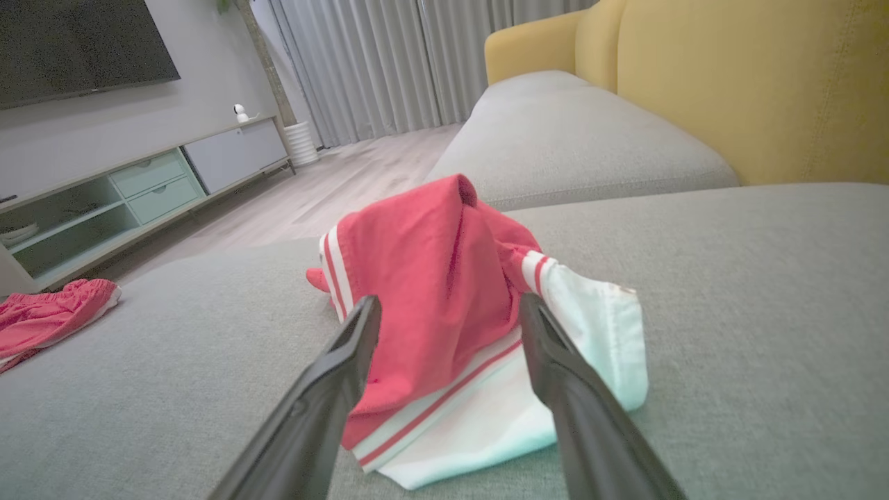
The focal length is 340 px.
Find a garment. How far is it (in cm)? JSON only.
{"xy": [430, 252], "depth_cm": 17.4}
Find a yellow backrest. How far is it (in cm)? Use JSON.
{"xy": [760, 71], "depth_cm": 46.8}
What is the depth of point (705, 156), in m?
0.532
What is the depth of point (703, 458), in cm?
14.5
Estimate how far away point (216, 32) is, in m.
2.604
